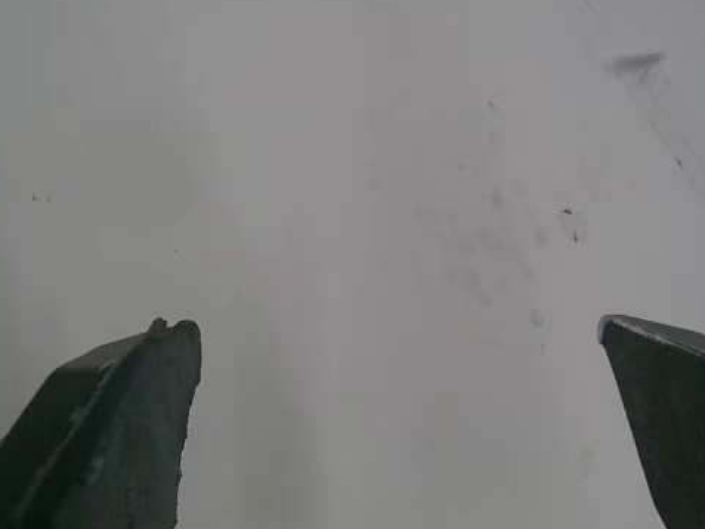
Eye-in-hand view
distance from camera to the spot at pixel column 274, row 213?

17.4 cm

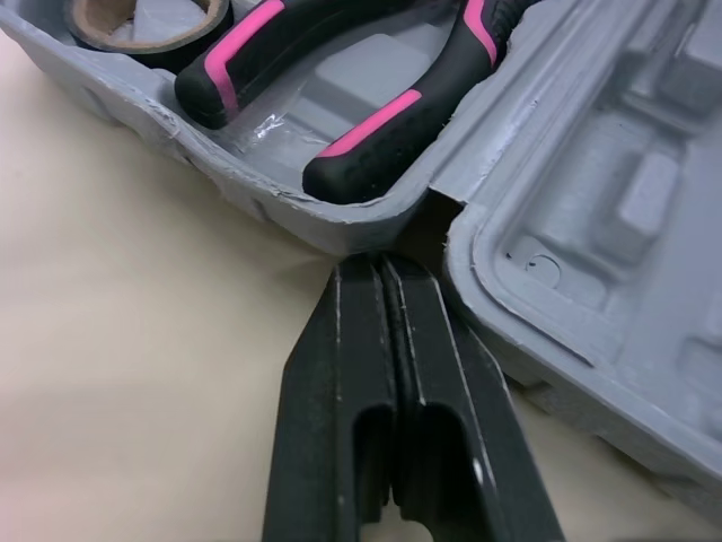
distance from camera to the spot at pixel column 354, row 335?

6.3 cm

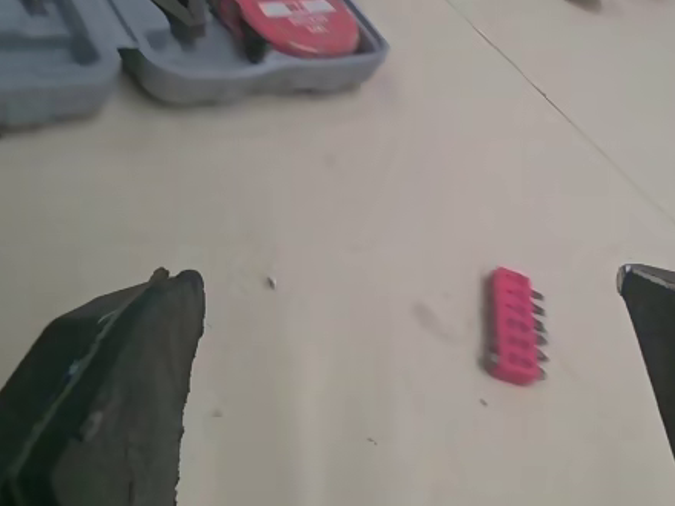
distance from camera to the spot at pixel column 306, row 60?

26.0 cm

